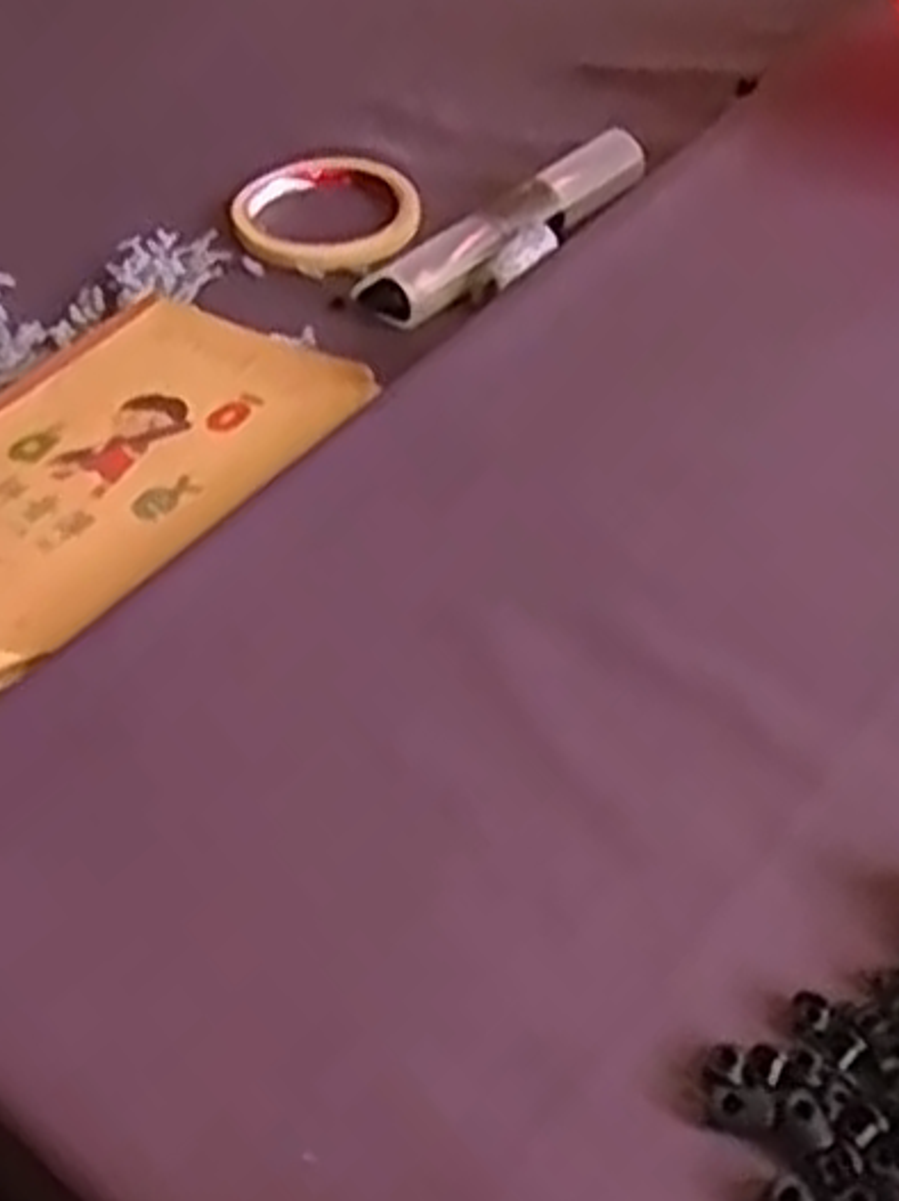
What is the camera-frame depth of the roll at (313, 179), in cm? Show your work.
Edges: (232, 230), (422, 202)
Physical span across the view ≈ 9.5 cm
Apparent span = √((422 - 232)² + (230 - 202)²) = 192 px
Focal length ≈ 1490 px
Depth = focal length × physical span / apparent span = 1490 × 9.5 / 192 = 73.7 cm
